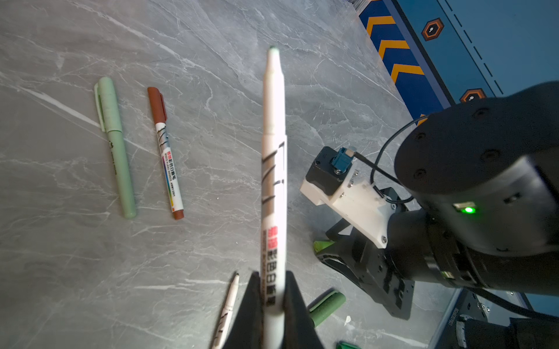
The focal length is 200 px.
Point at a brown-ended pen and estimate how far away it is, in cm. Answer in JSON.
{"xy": [166, 151], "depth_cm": 20.7}
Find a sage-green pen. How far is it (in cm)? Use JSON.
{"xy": [117, 145], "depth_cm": 18.8}
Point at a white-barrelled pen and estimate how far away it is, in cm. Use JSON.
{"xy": [273, 157], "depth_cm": 7.3}
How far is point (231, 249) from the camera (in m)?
0.22
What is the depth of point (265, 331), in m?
0.06
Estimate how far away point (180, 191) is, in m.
0.21
